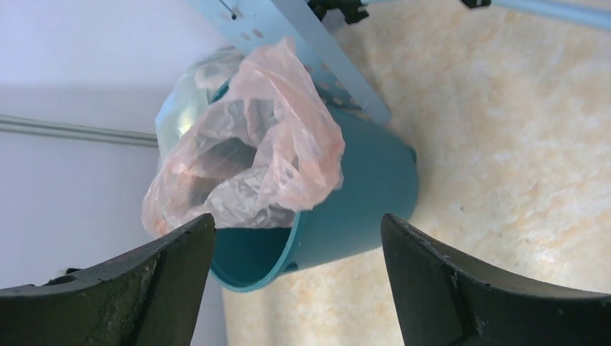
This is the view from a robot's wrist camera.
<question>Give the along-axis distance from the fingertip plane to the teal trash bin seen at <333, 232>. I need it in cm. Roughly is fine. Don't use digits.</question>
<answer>Eight centimetres</answer>
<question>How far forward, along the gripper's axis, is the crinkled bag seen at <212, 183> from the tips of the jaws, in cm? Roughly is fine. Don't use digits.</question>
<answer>Thirteen centimetres</answer>
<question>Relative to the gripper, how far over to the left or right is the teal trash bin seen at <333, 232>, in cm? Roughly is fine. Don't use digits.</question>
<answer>Right: three centimetres</answer>
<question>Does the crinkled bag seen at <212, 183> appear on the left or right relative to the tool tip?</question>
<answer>Left</answer>
